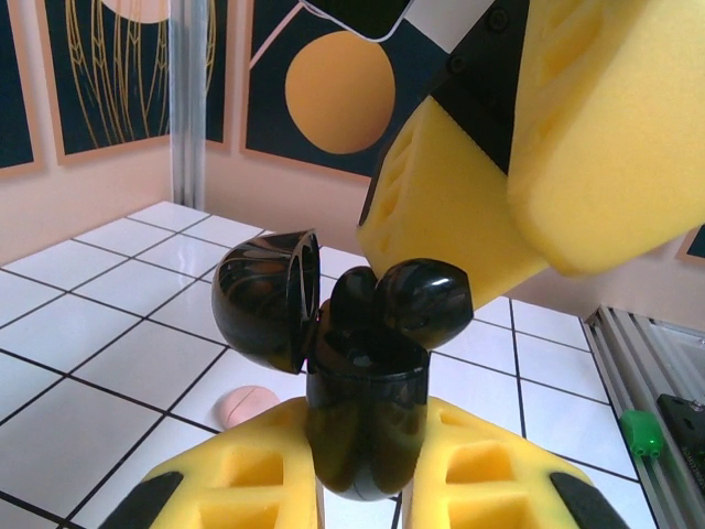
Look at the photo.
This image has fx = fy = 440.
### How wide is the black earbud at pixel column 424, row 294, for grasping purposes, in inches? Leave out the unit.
0.7

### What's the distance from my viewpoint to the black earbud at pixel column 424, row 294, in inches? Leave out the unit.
3.0

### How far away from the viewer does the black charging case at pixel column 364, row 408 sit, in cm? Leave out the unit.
6.9

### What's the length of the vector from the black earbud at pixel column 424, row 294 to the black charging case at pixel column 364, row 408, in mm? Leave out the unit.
21

